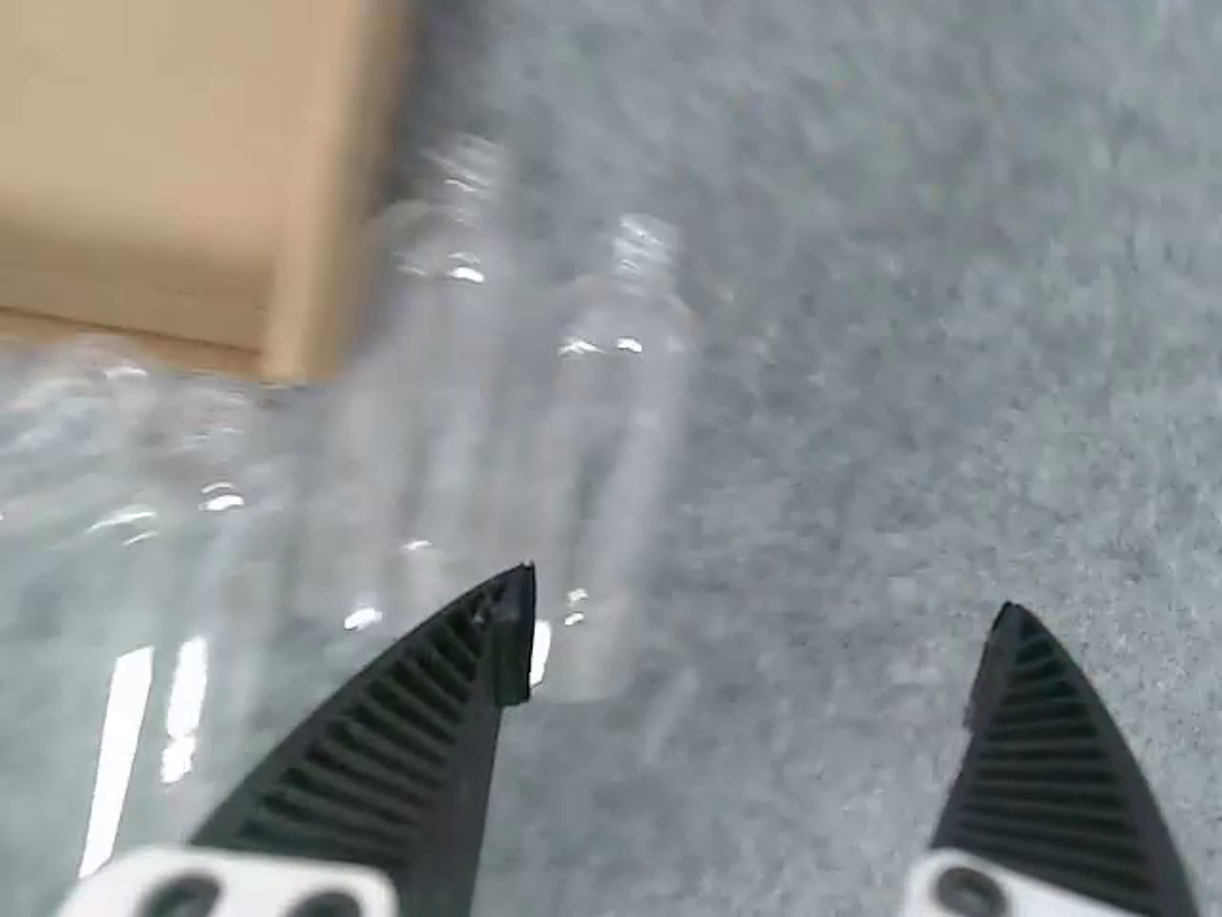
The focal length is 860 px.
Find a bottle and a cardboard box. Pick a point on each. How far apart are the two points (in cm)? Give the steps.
Bottle: at (608, 434), depth ~ 24.2 cm
Cardboard box: at (193, 148), depth ~ 22.9 cm
Difference across the image ~ 13.3 cm
Depth difference = 24.2 - 22.9 = 1.3 cm
Straight-line distance = sqrt(difference across the image**2 + depth difference**2) = sqrt(13.3**2 + 1.3**2) = 13.4 cm
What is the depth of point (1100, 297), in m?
0.251
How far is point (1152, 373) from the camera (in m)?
0.256
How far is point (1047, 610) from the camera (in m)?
0.262
